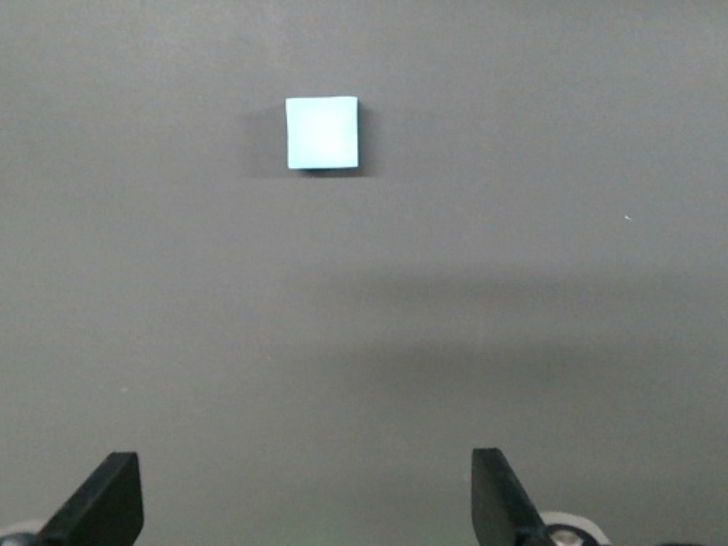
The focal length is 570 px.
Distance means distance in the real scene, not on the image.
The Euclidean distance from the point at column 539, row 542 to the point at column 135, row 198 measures 52.9 centimeters.
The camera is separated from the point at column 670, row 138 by 55.1 centimeters.
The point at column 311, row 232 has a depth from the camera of 56.5 centimeters.
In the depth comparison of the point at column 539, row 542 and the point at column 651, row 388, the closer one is the point at column 539, row 542.
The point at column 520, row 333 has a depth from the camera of 59.5 centimeters.
